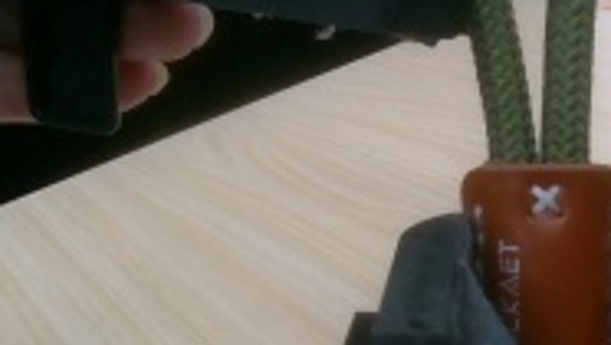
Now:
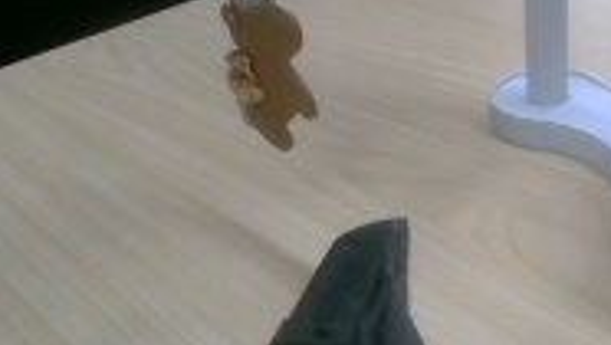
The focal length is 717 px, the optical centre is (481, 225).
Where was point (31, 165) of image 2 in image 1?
[137, 267]
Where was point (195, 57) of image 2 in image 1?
[293, 149]
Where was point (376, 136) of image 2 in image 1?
hidden
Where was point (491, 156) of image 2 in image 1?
hidden
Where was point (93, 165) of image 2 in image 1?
[198, 268]
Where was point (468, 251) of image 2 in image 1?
out of view
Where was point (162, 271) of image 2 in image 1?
out of view
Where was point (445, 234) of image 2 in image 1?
out of view
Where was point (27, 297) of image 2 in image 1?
out of view
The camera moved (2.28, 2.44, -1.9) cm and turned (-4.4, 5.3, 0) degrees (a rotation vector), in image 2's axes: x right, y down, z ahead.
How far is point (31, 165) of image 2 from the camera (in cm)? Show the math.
In image 1: (137, 267)
Lens distortion: small
Corrected for the turn = (137, 267) rotated by (4.4, -5.3, 0) degrees = (52, 213)
Parallax in y = 213 - 165 = 48 px
Pixels from centre = 213 - 225 = -12 px
Depth = (focal length * move down - pixels from centre * move ahead) / parallax = (717 * 2.44 - (-12) * (-1.9)) / 48 = (1749.48 - 22.8) / 48 = 1726.68 / 48 = 36.0 cm
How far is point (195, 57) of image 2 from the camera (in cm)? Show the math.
In image 1: (293, 149)
Lens distortion: small
Corrected for the turn = (293, 149) rotated by (4.4, -5.3, 0) degrees = (217, 90)
Parallax in y = 90 - 57 = 33 px
Pixels from centre = 90 - 225 = -135 px
Depth = (focal length * move down - pixels from centre * move ahead) / parallax = (717 * 2.44 - (-135) * (-1.9)) / 33 = (1749.48 - 256.5) / 33 = 1492.98 / 33 = 45.2 cm
